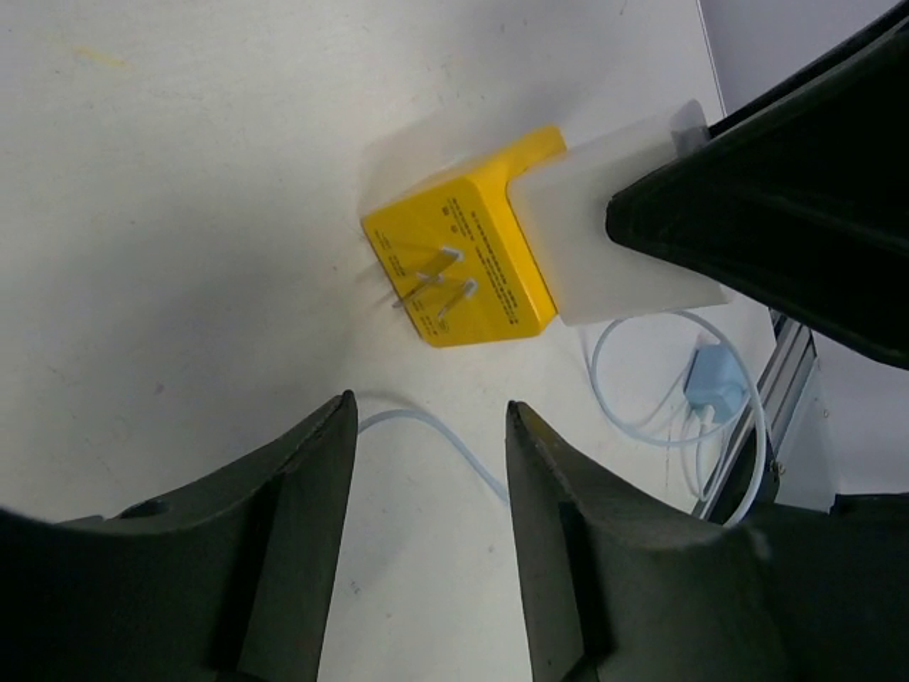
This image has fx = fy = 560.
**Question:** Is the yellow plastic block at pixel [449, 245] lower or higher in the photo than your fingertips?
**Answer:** Higher

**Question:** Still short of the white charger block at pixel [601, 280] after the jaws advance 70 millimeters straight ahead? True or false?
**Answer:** False

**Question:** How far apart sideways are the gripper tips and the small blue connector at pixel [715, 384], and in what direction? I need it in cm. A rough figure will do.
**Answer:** Right: 19 centimeters

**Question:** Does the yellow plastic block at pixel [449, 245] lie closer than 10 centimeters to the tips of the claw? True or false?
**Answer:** True

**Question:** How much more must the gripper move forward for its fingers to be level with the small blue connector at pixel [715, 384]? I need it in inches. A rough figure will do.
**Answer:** Roughly 6 inches

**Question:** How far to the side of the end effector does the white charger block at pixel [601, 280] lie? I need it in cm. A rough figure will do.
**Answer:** Right: 5 centimeters

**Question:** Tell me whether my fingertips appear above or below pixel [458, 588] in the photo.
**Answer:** Above

